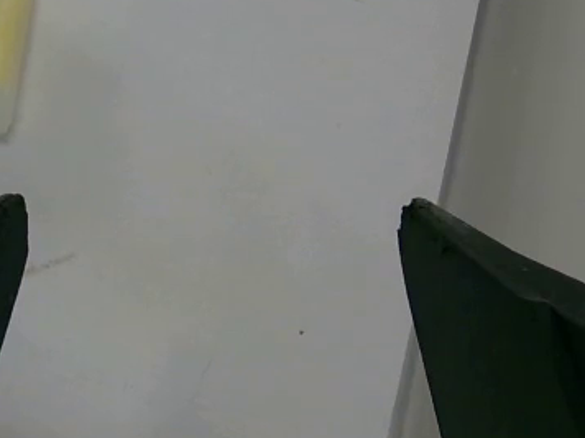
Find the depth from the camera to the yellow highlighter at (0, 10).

Roughly 26.8 centimetres.

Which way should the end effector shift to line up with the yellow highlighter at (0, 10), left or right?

My answer: left.

